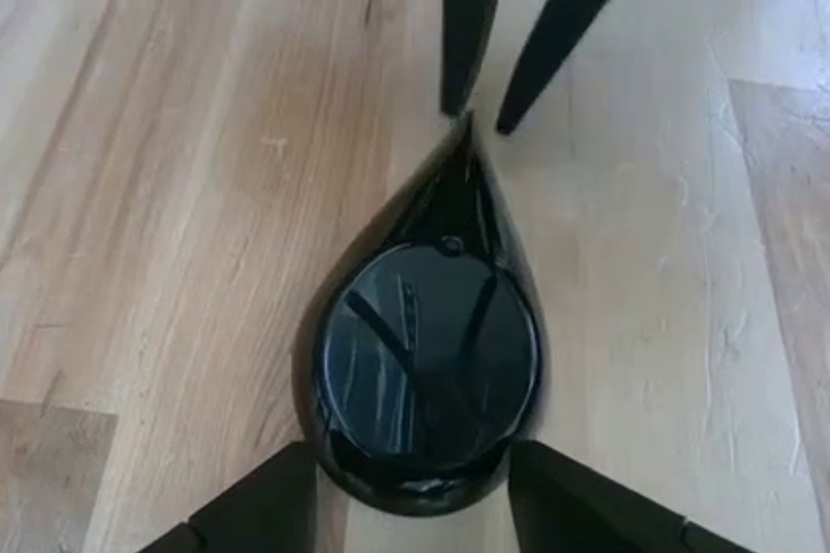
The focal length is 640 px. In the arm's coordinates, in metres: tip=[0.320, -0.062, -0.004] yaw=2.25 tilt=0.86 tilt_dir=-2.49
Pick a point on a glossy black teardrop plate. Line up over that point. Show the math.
Glossy black teardrop plate: at (424, 367)
Going straight down, the gripper lands at: (418, 475)
Offset right in the picture ≈ 0.002 m
Offset up in the picture ≈ 0.018 m
Picture right, in the arm's axes = (cos(yaw), sin(yaw)) = (cos(2.25), sin(2.25)) = (-0.628, 0.778)
Picture up, in the arm's axes = (-sin(yaw), cos(yaw)) = (-0.778, -0.628)
Move = offset right · picture right + offset up · picture up = 0.002 · (-0.628, 0.778) + 0.018 · (-0.778, -0.628) = (-0.015, -0.010) m
Target = tip + move = (0.320, -0.062) + (-0.015, -0.010) = (0.305, -0.072) m
Length of the move = √((-0.015)² + (-0.010)²) = 0.018 m
Already lined up (within 0.02 m)? 0.018 < 0.02, so yes
